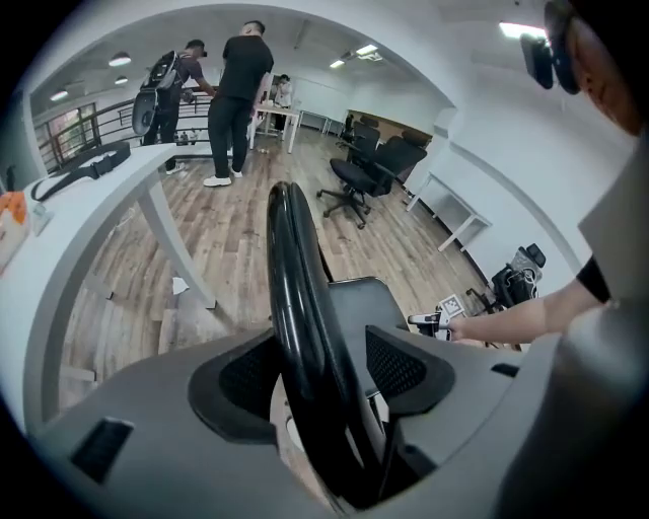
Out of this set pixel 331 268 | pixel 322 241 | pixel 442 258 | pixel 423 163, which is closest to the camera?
pixel 331 268

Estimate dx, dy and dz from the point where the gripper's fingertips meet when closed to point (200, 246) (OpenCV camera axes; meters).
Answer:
(-0.845, -0.118, 0.758)

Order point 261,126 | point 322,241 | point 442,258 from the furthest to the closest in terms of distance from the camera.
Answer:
point 261,126, point 442,258, point 322,241

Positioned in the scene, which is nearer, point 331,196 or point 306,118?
point 331,196

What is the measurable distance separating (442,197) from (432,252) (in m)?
1.680

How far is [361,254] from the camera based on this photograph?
1345 mm

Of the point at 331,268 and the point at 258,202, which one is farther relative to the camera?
the point at 258,202

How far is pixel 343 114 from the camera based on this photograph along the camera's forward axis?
4.399m

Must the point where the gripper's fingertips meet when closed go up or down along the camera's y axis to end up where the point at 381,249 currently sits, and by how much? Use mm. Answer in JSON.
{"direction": "up", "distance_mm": 120}

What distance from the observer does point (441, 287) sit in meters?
1.423

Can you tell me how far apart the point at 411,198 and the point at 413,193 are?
246 millimetres

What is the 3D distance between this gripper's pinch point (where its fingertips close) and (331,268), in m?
1.034

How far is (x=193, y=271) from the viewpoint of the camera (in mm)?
455

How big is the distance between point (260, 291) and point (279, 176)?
156.1 cm

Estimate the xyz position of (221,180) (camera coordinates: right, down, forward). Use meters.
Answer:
(-1.056, -0.778, 1.309)

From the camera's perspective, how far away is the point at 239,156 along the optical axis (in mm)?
1354

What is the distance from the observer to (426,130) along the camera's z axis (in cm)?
245.7

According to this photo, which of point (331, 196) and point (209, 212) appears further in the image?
point (331, 196)

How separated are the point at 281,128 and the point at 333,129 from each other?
9.375ft

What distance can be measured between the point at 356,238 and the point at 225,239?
1126mm

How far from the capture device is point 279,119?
325.7 centimetres

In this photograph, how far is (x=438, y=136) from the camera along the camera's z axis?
7.337 ft

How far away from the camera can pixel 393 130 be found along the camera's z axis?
10.695 ft

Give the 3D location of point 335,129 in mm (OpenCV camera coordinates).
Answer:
(441, -5247, 5234)

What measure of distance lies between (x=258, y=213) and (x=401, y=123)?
4.414m

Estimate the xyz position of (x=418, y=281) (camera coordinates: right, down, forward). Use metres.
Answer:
(0.922, 0.245, 1.361)

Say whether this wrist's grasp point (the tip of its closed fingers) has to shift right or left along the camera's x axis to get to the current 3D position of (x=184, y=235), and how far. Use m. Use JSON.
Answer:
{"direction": "left", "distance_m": 1.011}
